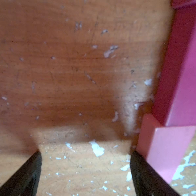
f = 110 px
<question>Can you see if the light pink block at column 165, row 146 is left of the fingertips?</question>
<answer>no</answer>
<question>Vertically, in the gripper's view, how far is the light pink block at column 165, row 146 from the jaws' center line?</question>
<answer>2.3 cm up</answer>
